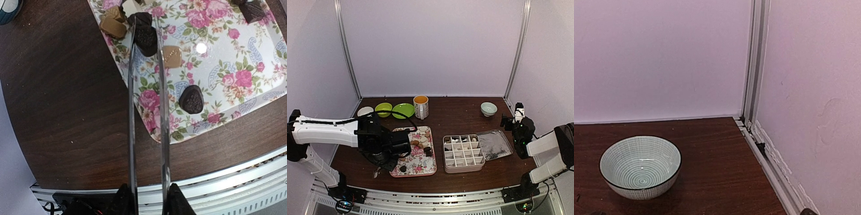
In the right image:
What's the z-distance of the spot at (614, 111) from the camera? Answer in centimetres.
47.1 centimeters
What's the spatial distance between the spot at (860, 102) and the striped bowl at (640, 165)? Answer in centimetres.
31.0 centimeters
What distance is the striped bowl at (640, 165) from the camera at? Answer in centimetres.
30.3 centimeters
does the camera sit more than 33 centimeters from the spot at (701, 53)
yes
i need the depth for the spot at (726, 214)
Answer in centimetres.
27.4 centimeters
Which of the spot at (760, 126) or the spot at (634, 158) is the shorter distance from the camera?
the spot at (634, 158)
